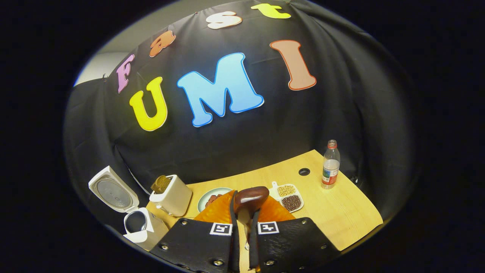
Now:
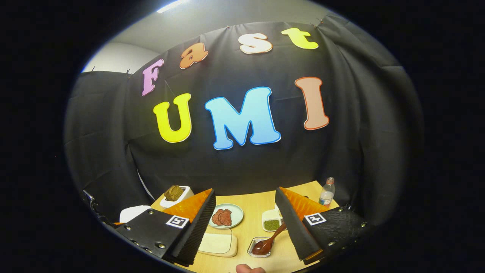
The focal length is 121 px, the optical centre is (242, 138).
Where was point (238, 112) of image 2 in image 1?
[212, 82]
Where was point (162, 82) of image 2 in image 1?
[134, 74]
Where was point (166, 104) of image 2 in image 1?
[140, 92]
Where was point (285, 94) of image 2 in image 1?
[261, 57]
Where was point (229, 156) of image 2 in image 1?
[211, 132]
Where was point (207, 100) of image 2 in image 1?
[179, 78]
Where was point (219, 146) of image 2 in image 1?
[198, 122]
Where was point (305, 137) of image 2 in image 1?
[292, 100]
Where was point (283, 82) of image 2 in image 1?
[257, 47]
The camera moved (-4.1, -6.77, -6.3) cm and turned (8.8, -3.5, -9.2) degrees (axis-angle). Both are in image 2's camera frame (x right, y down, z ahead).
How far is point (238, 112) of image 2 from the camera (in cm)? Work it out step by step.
Match in image 1: (212, 82)
Lens distortion: too large to triangulate
Depth by eye ≈ 55.2 cm
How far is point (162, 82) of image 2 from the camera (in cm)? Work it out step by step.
Match in image 1: (134, 74)
Lens distortion: too large to triangulate
Depth by eye ≈ 58.9 cm
